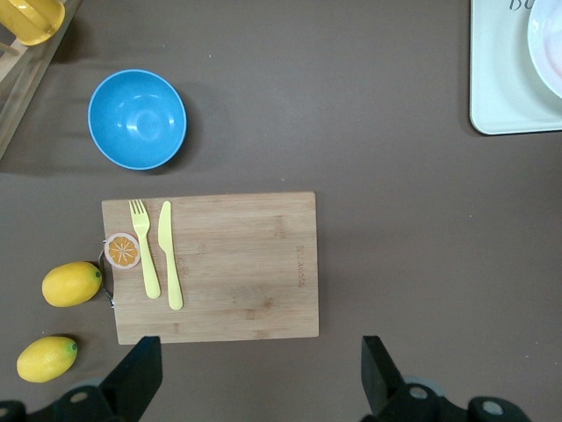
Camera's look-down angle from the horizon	83°
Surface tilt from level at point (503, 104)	1°
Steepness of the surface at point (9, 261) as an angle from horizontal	0°
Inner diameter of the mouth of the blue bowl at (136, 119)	12.5 cm
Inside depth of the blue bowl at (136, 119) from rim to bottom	4.1 cm
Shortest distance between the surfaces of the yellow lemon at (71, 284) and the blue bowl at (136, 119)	16.1 cm
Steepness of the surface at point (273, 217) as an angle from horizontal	0°
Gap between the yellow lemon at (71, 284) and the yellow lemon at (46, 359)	6.5 cm
